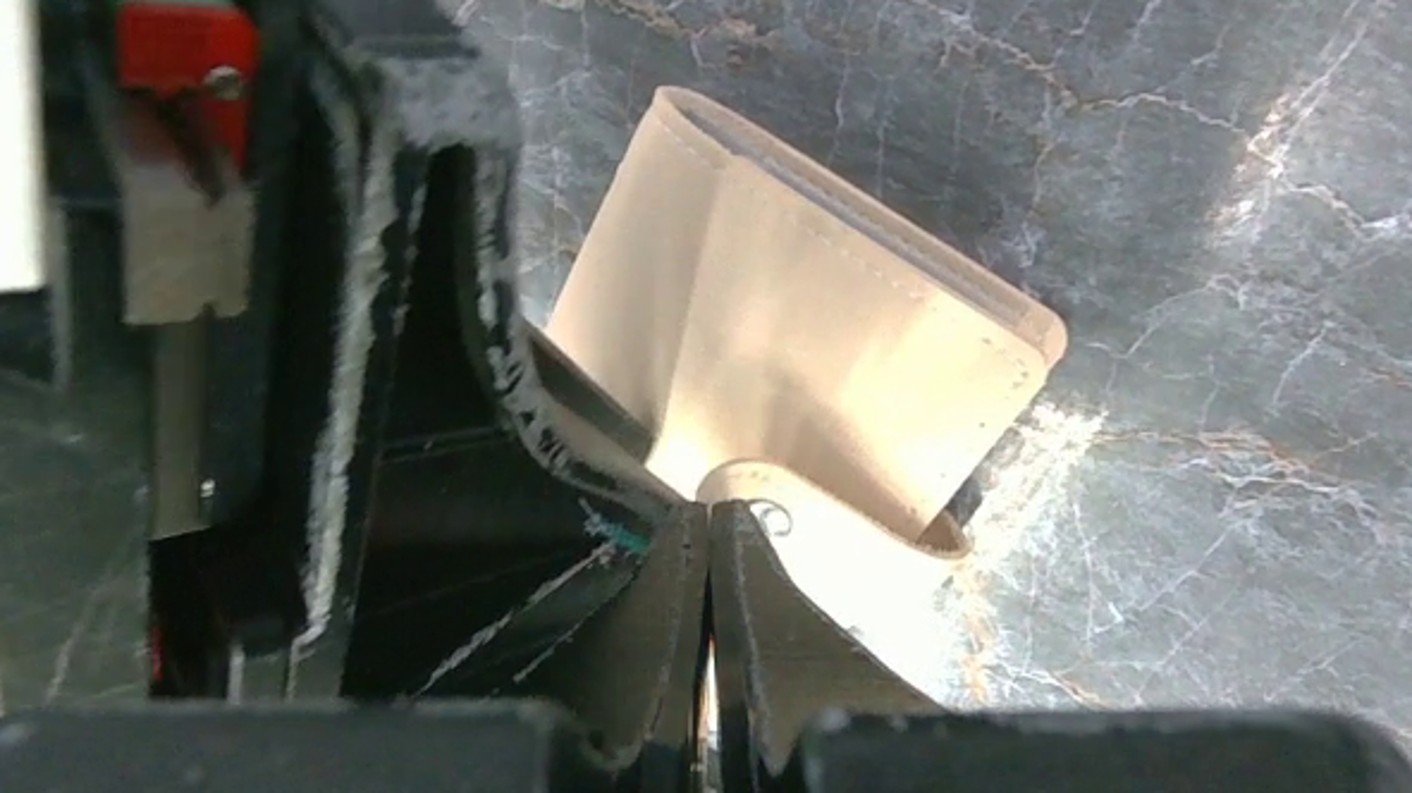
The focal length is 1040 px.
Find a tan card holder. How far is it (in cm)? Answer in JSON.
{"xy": [820, 357], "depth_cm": 16.5}
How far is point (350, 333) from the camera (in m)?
0.072
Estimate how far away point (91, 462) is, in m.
0.065
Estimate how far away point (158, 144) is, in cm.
6.1
